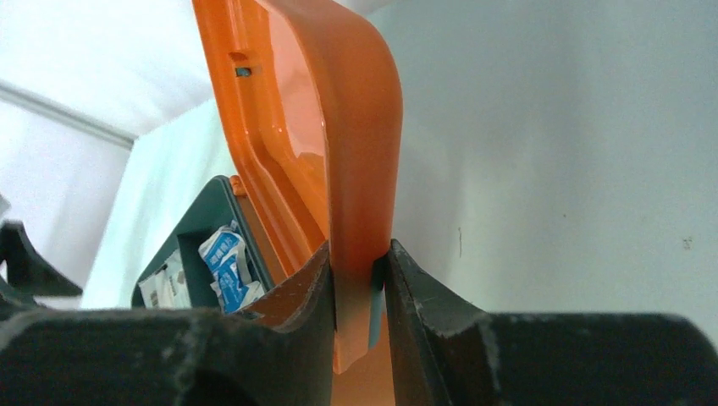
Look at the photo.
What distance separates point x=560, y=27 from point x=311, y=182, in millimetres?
251mm.
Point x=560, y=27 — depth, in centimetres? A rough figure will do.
31cm.
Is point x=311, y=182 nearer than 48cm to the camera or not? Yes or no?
Yes.
